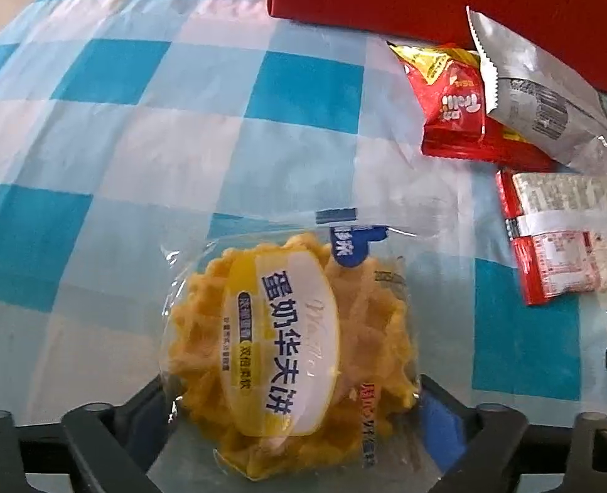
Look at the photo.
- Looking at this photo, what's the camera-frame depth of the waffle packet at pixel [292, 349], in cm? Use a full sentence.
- From where the picture was taken, the waffle packet at pixel [292, 349] is about 12.8 centimeters away.
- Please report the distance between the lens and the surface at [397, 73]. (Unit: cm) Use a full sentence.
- Along the camera's viewing axis, the surface at [397, 73] is 24.3 centimeters out.
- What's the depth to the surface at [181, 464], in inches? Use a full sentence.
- The distance from the camera to the surface at [181, 464] is 5.6 inches.
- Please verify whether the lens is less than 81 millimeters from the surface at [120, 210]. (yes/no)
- No.
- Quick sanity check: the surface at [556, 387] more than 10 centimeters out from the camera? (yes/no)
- Yes.
